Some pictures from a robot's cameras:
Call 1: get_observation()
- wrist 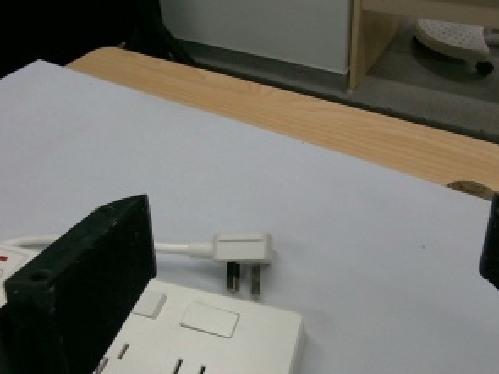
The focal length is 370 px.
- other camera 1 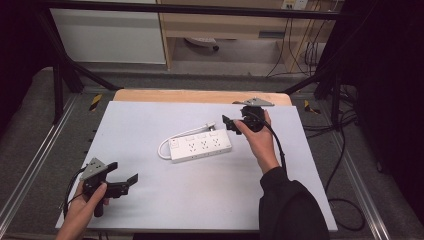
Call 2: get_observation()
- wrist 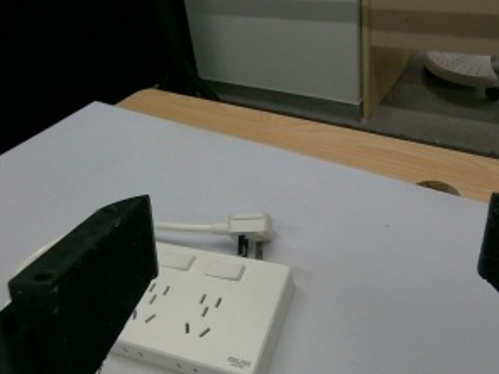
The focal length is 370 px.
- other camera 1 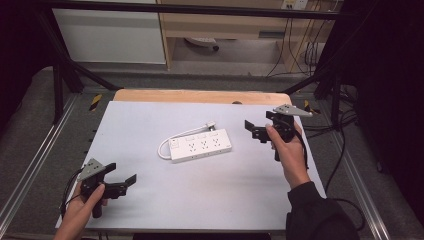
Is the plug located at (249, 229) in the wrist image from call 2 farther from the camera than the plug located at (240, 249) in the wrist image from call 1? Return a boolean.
True
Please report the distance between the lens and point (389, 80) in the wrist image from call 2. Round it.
166 cm.
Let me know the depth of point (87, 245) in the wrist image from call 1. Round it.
7 cm.
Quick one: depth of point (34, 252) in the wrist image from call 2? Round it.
38 cm.
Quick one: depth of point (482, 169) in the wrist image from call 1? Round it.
31 cm.
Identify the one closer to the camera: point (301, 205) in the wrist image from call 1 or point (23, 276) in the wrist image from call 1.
Point (23, 276) in the wrist image from call 1.
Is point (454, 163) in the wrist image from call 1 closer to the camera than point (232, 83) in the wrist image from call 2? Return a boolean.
True
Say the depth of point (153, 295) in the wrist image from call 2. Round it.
28 cm.
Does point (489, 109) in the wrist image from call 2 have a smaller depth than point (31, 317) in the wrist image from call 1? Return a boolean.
False
